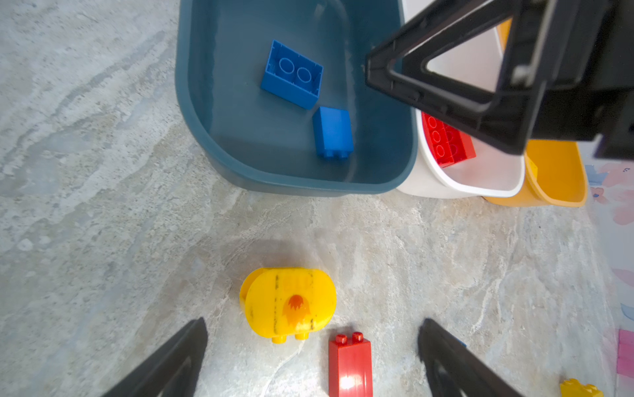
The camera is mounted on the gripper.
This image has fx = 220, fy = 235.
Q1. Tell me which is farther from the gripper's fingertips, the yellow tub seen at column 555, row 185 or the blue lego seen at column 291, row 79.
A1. the yellow tub

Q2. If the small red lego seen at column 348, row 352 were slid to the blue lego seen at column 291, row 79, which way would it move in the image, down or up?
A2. up

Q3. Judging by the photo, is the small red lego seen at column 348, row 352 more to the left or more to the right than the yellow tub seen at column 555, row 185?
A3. left

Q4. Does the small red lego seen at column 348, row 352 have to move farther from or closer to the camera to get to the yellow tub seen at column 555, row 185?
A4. farther

